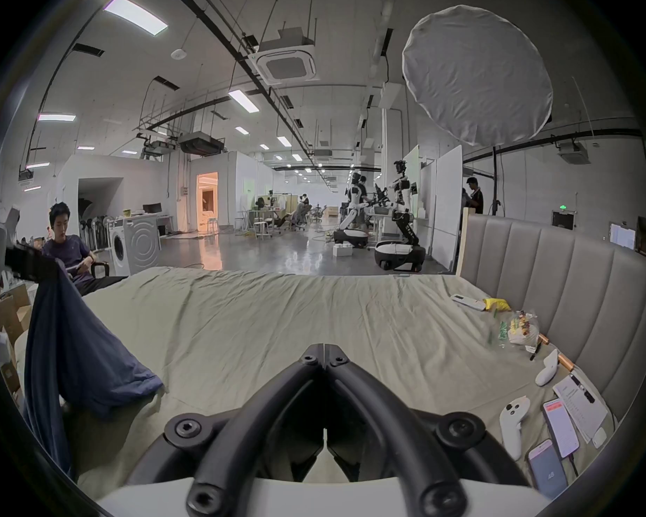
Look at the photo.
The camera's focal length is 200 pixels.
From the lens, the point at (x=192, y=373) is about 0.32 m away.
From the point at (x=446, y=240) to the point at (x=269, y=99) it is 4.97 m.
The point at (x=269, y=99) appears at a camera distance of 3.76 m.
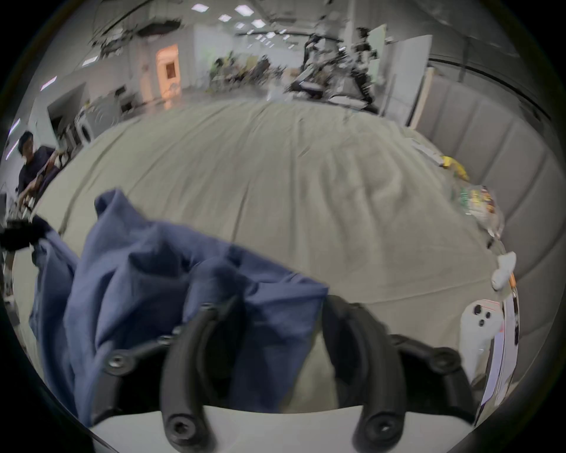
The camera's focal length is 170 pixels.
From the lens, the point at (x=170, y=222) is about 0.16 m away.
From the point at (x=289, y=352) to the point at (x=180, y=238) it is 0.14 m.
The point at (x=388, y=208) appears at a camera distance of 0.20 m.
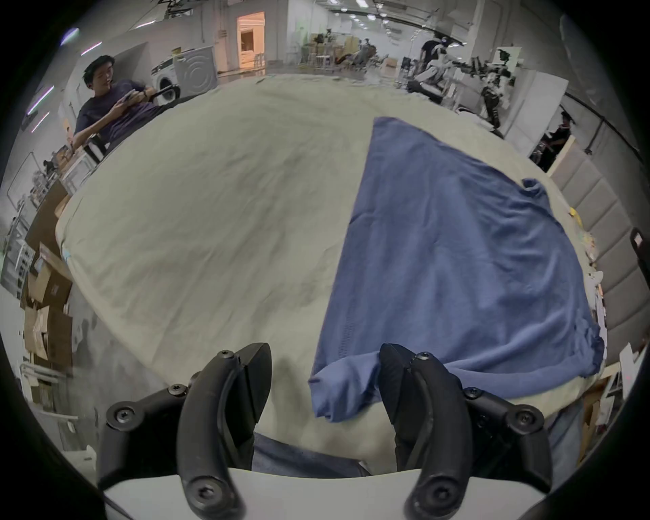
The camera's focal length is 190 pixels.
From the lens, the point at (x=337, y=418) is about 0.11 m away.
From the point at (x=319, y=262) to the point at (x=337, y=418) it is 0.13 m.
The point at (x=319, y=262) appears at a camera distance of 0.16 m.
